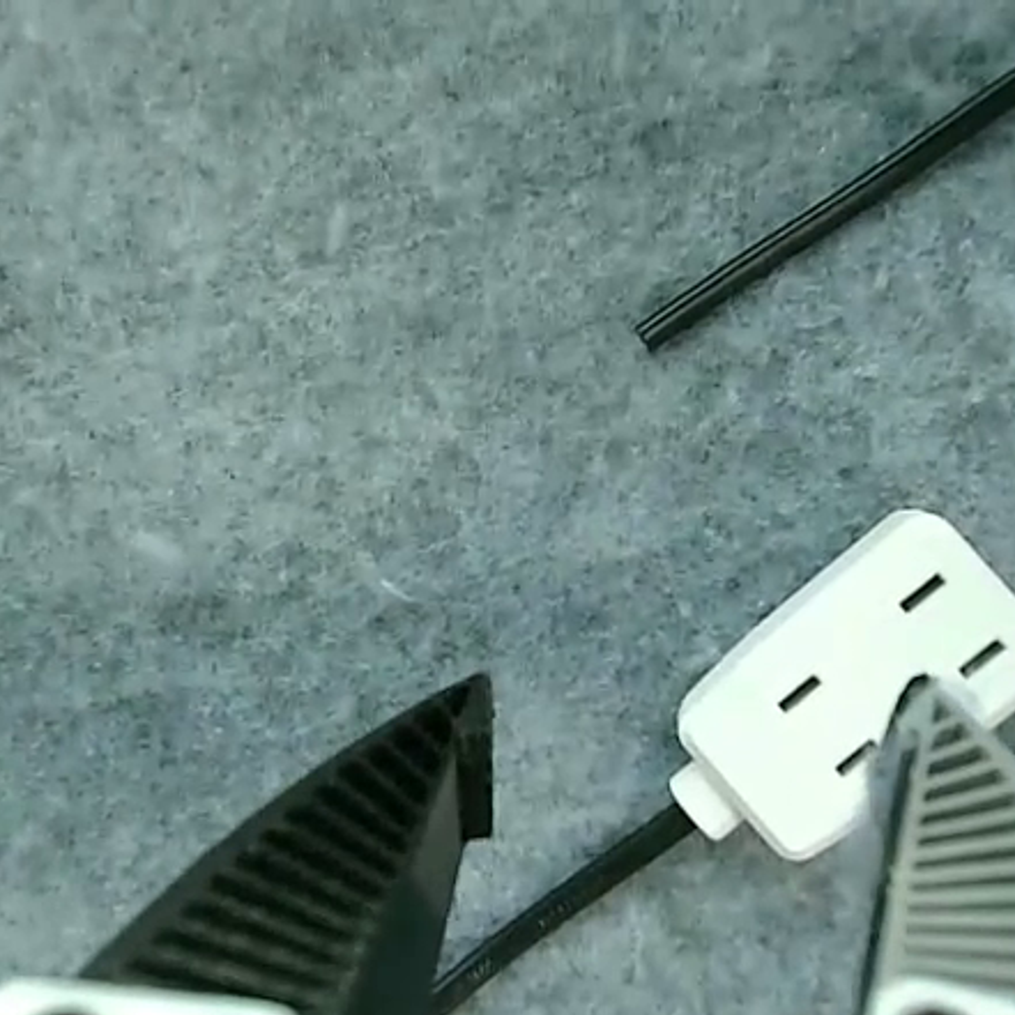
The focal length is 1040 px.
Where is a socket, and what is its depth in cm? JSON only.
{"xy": [850, 677], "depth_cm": 14.2}
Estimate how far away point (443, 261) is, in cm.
16.9
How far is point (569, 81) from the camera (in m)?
0.167
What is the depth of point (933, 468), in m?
0.160
